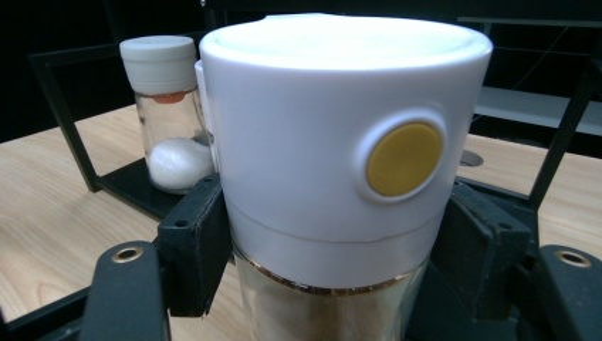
**Question:** How far is the jar at 341,142 from me, looking through this camera? Measure in inches.
**Answer:** 1.8 inches, roughly.

**Question:** How far is pixel 528,58 from me, looking through this camera? Measure in inches.
**Answer:** 59.9 inches, roughly.

**Question:** How far is pixel 63,112 from me, looking through this camera? Measure in inches.
**Answer:** 11.0 inches, roughly.

**Question:** How far is pixel 462,236 from me, looking through this camera? Measure in inches.
**Answer:** 2.9 inches, roughly.

**Question:** How far is pixel 503,142 from me, looking through this camera? Measure in inches.
**Answer:** 16.8 inches, roughly.

**Question:** How far is pixel 71,139 from me, looking through this camera? Measure in inches.
**Answer:** 11.4 inches, roughly.

**Question:** Taking depth into account, what's the distance between pixel 163,51 and the jar at 341,142? Measure in inches.
**Answer:** Around 9.1 inches, point to point.

